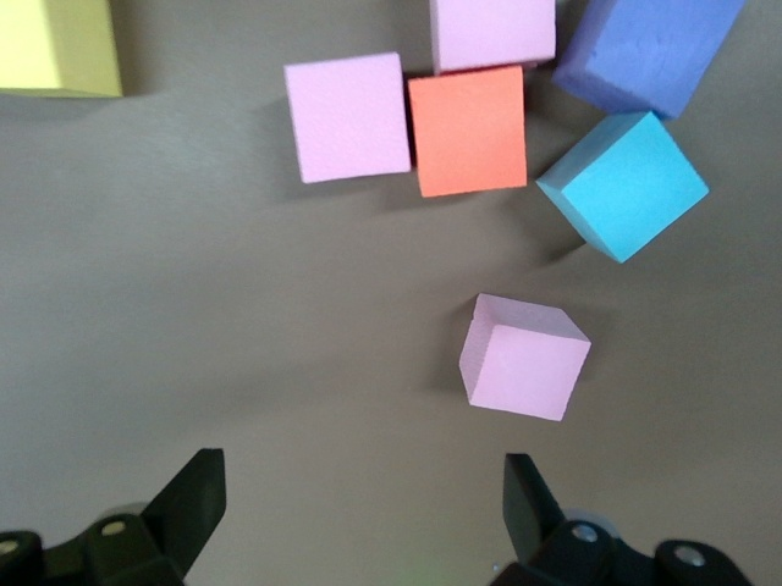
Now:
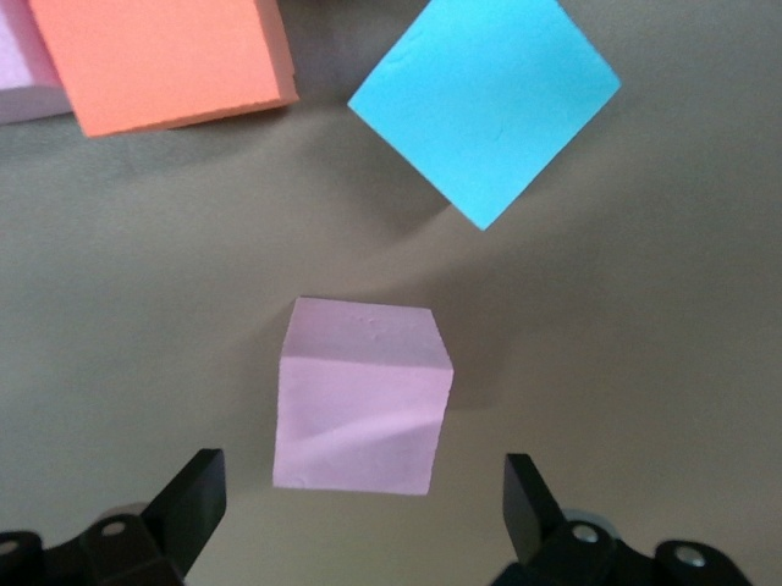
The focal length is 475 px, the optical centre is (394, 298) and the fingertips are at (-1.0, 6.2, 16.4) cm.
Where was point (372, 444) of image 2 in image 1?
[534, 384]
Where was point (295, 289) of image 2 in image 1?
[478, 288]
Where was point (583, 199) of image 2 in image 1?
[671, 248]
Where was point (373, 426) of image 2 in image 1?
[536, 372]
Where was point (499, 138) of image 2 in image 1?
[637, 214]
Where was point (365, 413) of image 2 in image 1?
[534, 363]
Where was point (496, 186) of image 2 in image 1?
[632, 239]
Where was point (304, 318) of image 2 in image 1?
[491, 304]
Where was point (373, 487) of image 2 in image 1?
[528, 412]
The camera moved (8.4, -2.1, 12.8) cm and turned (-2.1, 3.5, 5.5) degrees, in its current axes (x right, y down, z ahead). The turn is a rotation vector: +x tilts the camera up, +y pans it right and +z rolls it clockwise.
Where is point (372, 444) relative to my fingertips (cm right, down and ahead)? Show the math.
In image 1: (534, 384)
Lens distortion: small
Corrected for the turn = (534, 384) rotated by (2.1, -3.5, -5.5) degrees = (509, 353)
Shift in x = 509 − 372 = 137 px
Pixels from centre = 509 − 394 = 115 px
Depth = (focal length × move right − pixels from centre × move ahead) ÷ shift = (475 × 8.4 − 115 × 12.8) ÷ 137 = (3990 − 1472) ÷ 137 = 2518 ÷ 137 = 18.4 cm
Right of the camera = (x − centre x) × depth ÷ focal length = (372 − 394) × 18.4 ÷ 475 = -0.9 cm
Down from the camera = (y − centre y) × depth ÷ focal length = (444 − 298) × 18.4 ÷ 475 = 5.7 cm
Offset = (right, down, depth) − fingertips = (-0.9, 5.7, 18.4) − (-1.0, 6.2, 16.4) = (0.1, -0.5, 2.0) cm
Between the fingers? no
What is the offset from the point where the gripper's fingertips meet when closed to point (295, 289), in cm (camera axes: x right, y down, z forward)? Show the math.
In image 1: (478, 288)
Lens distortion: small
Corrected for the turn = (478, 288) rotated by (2.1, -3.5, -5.5) degrees = (446, 264)
Shift in x = 446 − 295 = 151 px
Pixels from centre = 446 − 394 = 52 px
Depth = (focal length × move right − pixels from centre × move ahead) ÷ shift = (475 × 8.4 − 52 × 12.8) ÷ 151 = (3990 − 665.6) ÷ 151 = 3324.4 ÷ 151 = 22.0 cm
Right of the camera = (x − centre x) × depth ÷ focal length = (295 − 394) × 22.0 ÷ 475 = -4.6 cm
Down from the camera = (y − centre y) × depth ÷ focal length = (289 − 298) × 22.0 ÷ 475 = -0.4 cm
Offset = (right, down, depth) − fingertips = (-4.6, -0.4, 22.0) − (-1.0, 6.2, 16.4) = (-3.6, -6.6, 5.6) cm
Between the fingers? no
